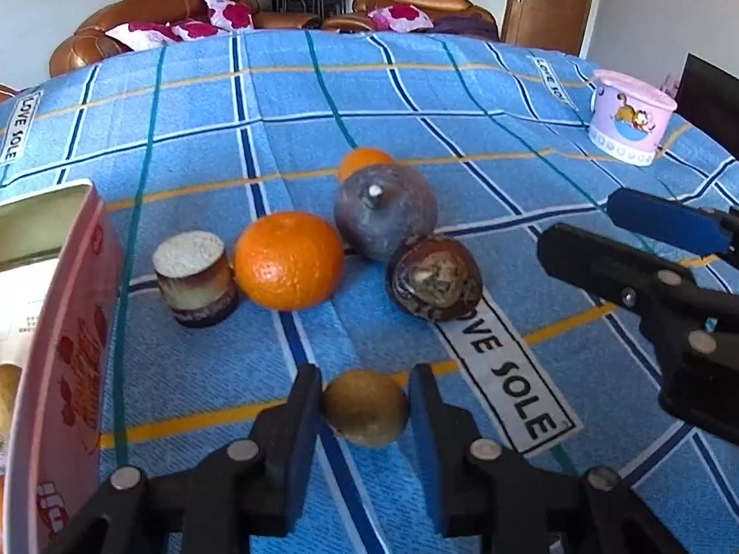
**Question:** In the OpenGL convention, where the camera looks down the negative z axis, which object has the more negative z value, the small yellow-brown fruit near (365, 408) or the grey-purple fruit near (384, 211)?
**Answer:** The grey-purple fruit

**Question:** Is a leftward sweep from the image centre the one that risks meeting the pink tin near (68, 326)?
**Answer:** Yes

**Question:** The pink tin near (68, 326) would fall on which page of a book spread, right or left, if the image is printed mirrored?
**Answer:** Right

